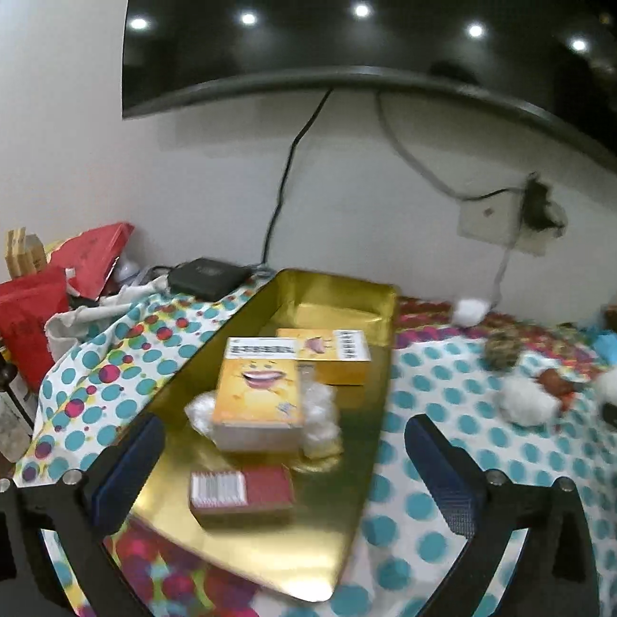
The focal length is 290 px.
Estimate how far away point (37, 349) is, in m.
0.321
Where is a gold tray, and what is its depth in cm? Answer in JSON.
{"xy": [298, 557], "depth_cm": 14.3}
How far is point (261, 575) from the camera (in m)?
0.131
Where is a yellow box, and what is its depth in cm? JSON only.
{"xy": [258, 414], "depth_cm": 16.1}
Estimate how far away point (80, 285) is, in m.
0.431
